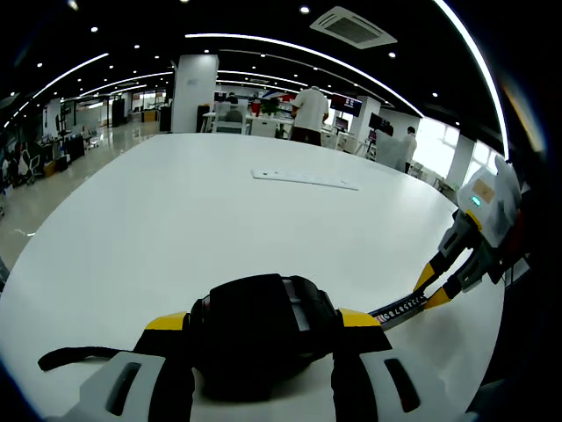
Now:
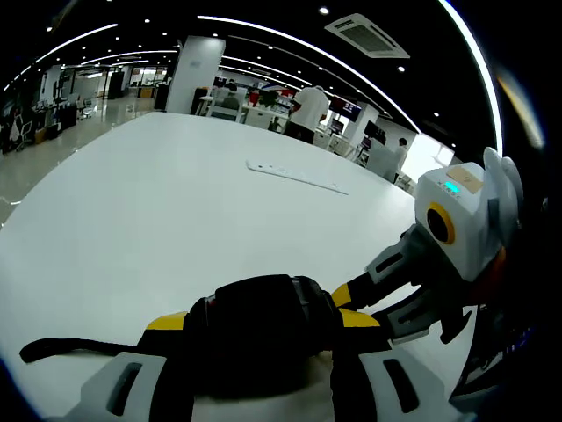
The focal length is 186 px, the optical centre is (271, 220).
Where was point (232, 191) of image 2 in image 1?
[240, 201]
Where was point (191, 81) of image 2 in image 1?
[192, 99]
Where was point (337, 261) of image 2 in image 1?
[353, 259]
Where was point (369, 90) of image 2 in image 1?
[366, 83]
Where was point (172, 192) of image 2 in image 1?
[181, 209]
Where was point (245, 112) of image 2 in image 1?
[249, 123]
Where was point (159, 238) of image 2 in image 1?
[170, 255]
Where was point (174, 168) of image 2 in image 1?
[181, 186]
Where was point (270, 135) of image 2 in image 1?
[276, 142]
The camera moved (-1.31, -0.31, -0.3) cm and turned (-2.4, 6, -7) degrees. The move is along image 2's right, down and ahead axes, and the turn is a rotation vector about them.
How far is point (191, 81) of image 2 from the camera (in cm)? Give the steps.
In image 1: (192, 99)
Lens distortion: too large to triangulate
Depth by eye ~ 338.7 cm
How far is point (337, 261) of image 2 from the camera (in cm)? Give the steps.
In image 1: (353, 259)
Lens distortion: too large to triangulate
Depth by eye ~ 23.0 cm
